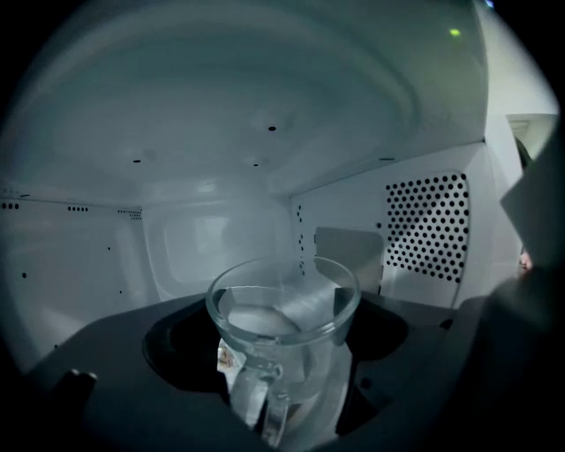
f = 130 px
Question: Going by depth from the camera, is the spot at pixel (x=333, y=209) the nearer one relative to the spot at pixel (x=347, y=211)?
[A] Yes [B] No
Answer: B

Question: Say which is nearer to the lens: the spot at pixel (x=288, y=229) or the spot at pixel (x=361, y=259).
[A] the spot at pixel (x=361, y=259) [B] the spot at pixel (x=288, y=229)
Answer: A

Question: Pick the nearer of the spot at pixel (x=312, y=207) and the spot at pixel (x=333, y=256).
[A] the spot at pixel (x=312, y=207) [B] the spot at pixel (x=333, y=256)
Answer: B

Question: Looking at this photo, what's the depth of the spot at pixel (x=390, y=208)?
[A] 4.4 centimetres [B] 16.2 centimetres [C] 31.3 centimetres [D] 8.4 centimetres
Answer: D

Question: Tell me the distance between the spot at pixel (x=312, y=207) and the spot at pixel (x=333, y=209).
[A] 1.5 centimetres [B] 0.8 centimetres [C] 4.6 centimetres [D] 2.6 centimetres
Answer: C

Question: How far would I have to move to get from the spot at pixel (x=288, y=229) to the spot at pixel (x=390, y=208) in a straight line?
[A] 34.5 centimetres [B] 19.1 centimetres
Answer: B

